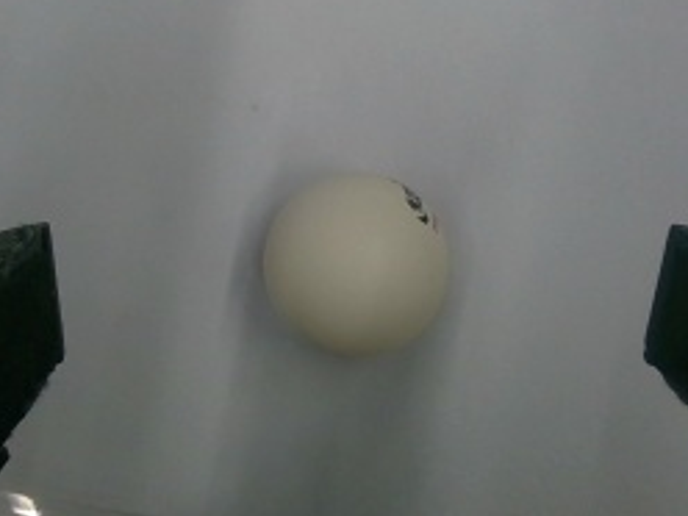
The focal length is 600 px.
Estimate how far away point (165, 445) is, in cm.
15.9
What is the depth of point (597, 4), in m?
0.153
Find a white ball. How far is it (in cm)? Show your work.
Location: (353, 253)
Edge pixels: (264, 264), (448, 264)
Span in the image = 448 - 264 = 184 px
Real span ≈ 3.9 cm
Distance from the camera = focal length · real span / span in the image = 600 · 3.9 / 184 = 12.7 cm
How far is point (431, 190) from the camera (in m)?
0.156
